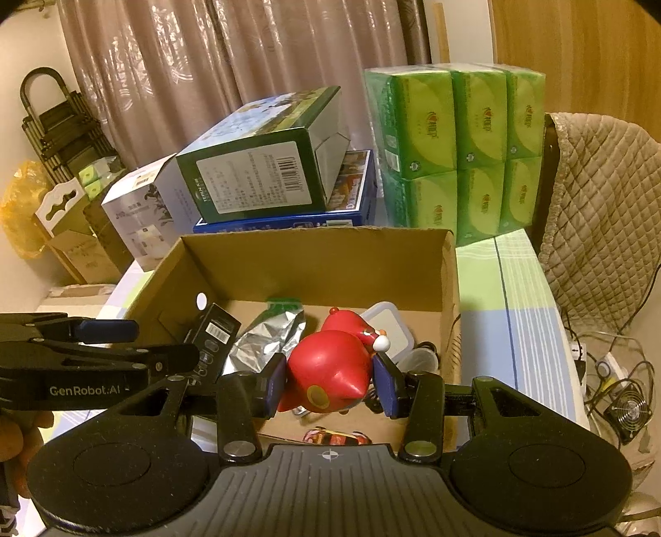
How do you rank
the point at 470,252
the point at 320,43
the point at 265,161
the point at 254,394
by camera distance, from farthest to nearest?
the point at 320,43 > the point at 470,252 > the point at 265,161 > the point at 254,394

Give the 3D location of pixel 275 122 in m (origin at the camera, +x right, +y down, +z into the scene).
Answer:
(-0.073, -0.216, 0.363)

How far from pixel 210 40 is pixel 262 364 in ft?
4.54

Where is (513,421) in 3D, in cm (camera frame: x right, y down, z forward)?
(4.5, 3.3, 6.1)

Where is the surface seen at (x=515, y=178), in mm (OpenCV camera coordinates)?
(275, -160, 379)

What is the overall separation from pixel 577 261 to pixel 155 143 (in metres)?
1.89

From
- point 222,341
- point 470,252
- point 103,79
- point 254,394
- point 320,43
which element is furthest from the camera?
point 103,79

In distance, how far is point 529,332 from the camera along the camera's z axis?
0.32 m

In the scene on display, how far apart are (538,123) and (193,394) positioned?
49.2 centimetres

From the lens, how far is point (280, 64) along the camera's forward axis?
3.489 ft

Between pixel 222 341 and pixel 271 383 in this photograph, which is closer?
pixel 271 383

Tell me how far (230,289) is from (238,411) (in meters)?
0.38

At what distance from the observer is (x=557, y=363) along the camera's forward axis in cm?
28.2

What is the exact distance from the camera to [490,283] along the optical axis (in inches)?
15.18

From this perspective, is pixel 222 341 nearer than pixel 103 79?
Yes

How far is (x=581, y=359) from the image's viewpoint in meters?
0.51

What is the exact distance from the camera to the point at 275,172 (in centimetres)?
37.3

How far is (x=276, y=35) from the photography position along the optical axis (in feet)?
3.13

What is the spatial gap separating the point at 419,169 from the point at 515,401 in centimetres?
33.7

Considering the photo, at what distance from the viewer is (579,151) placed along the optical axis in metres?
0.36

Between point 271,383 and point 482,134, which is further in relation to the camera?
point 482,134

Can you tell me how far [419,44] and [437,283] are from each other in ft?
3.68

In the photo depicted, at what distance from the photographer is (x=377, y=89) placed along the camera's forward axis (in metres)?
0.31
